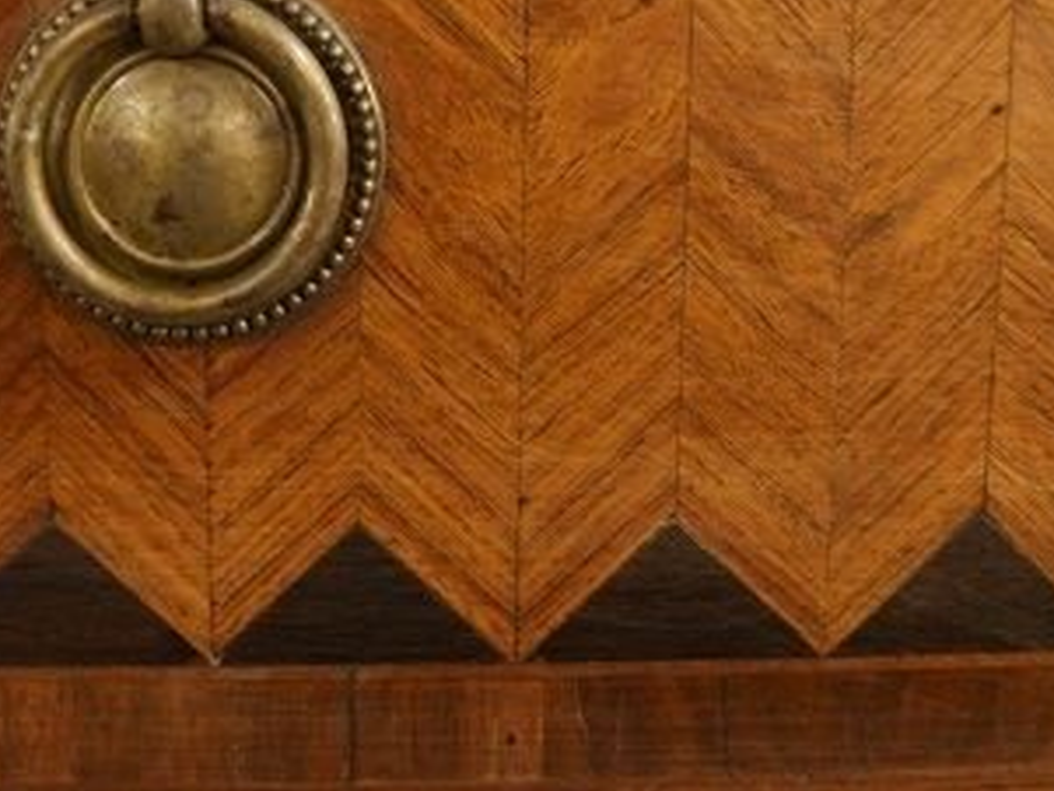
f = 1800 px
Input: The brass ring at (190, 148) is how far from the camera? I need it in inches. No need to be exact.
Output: 9 inches
